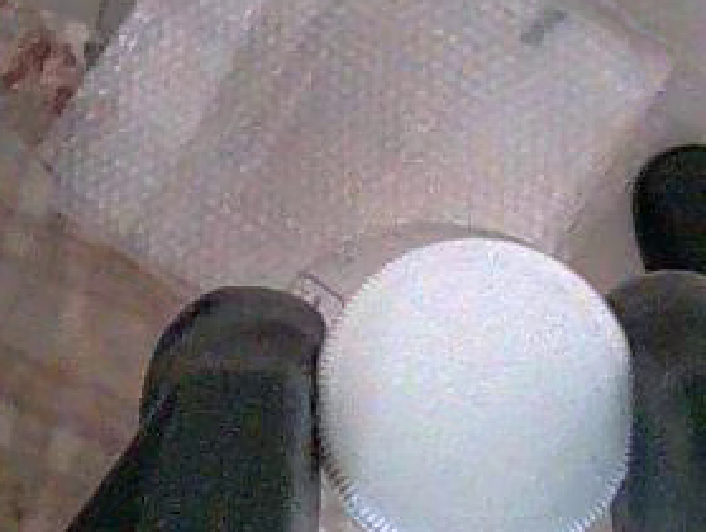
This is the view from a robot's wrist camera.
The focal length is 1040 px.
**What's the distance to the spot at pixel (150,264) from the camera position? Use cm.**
69.2 cm

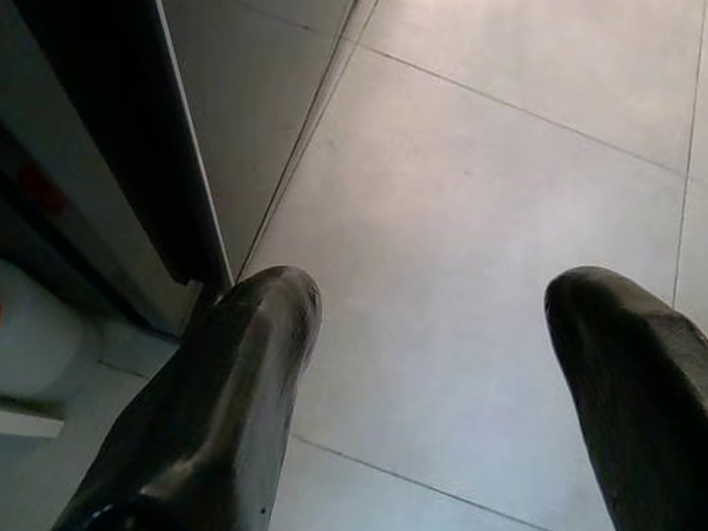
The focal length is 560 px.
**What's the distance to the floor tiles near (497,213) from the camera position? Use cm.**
86.4 cm

